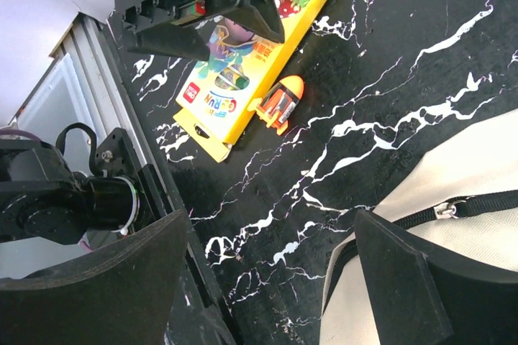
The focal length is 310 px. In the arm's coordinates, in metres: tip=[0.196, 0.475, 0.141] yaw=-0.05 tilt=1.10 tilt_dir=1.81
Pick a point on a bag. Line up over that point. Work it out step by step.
Bag: pixel (485, 201)
Going straight down, the gripper lands at: (338, 216)
Offset right in the picture: about 0.098 m
Offset up in the picture: about 0.006 m
Picture right, in the arm's axes = (cos(yaw), sin(yaw)) = (cos(-0.05), sin(-0.05)) = (0.999, -0.050)
Picture up, in the arm's axes = (-sin(yaw), cos(yaw)) = (0.050, 0.999)
Move = offset right * picture right + offset up * picture up = 0.098 * (0.999, -0.050) + 0.006 * (0.050, 0.999) = (0.098, 0.001) m
Goal = tip + move = (0.196, 0.475) + (0.098, 0.001) = (0.294, 0.476) m
Length of the move = sqrt(0.098^2 + 0.001^2) = 0.098 m
Lined up to begin with (within 0.02 m)? 0.098 >= 0.02, so no
